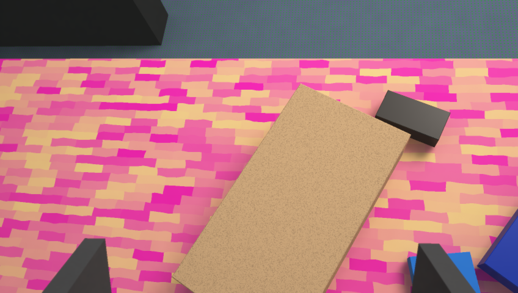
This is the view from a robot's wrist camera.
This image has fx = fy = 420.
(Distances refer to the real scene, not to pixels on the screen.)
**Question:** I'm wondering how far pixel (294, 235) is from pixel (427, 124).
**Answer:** Roughly 18.1 cm

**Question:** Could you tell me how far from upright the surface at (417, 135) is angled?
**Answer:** Roughly 1 degree

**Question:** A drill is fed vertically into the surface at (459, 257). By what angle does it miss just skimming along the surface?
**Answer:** Roughly 90 degrees

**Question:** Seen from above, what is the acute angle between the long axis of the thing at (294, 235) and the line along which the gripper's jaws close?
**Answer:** Roughly 58 degrees

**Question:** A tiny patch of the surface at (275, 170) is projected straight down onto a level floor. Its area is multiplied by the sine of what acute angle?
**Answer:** Roughly 90 degrees

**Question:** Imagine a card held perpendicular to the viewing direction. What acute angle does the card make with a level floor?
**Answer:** Roughly 24 degrees

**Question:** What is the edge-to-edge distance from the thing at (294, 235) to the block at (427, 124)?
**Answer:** Roughly 2.0 cm

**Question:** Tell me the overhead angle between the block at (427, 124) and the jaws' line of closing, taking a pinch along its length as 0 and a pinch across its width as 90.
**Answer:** Roughly 28 degrees

